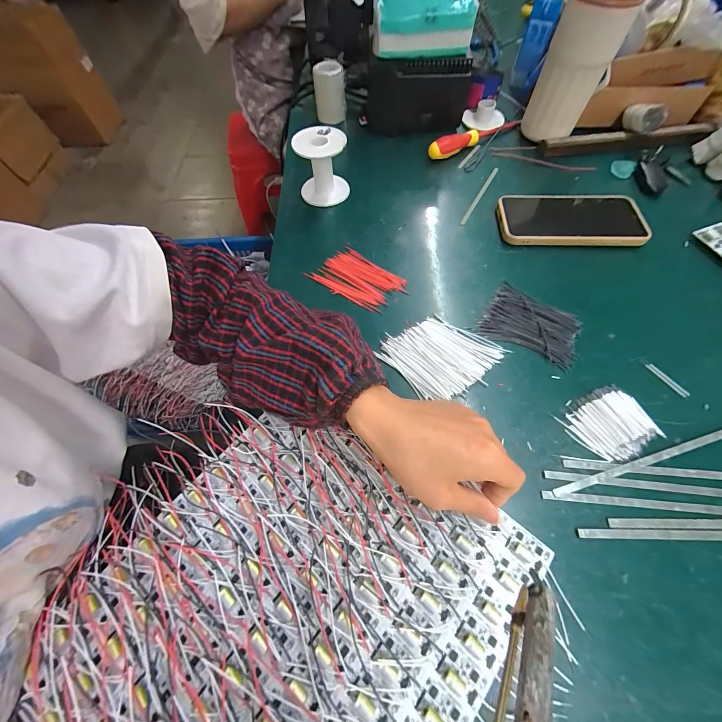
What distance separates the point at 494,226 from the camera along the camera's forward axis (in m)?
0.40

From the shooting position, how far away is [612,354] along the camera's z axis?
30.7 centimetres

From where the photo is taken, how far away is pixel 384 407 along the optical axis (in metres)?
0.22

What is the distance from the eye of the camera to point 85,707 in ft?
0.63

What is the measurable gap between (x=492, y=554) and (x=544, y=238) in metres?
0.34

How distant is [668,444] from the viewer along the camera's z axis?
265mm

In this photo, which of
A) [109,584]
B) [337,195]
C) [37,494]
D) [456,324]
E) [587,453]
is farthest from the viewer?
[337,195]

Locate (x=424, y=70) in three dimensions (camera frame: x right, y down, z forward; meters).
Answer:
(0.087, -0.399, 0.426)

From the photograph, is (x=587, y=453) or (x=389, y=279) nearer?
(x=587, y=453)

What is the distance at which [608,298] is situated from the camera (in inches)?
13.19

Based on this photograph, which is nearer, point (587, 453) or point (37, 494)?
point (37, 494)

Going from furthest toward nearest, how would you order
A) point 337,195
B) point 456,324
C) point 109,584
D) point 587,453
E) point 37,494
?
point 337,195 → point 456,324 → point 587,453 → point 109,584 → point 37,494

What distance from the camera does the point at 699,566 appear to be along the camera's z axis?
0.23m

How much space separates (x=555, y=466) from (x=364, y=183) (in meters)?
0.42

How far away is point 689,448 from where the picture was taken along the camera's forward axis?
10.30 inches

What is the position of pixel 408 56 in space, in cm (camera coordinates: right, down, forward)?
(6.2, -39.8, 40.6)

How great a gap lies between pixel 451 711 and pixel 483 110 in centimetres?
67.3

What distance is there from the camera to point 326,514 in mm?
240

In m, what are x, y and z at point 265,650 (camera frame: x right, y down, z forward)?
(-0.061, 0.184, 0.197)

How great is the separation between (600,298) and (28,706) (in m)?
0.56

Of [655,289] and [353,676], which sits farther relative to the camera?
[655,289]

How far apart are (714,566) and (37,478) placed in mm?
465

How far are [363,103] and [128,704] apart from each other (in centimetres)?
74.6
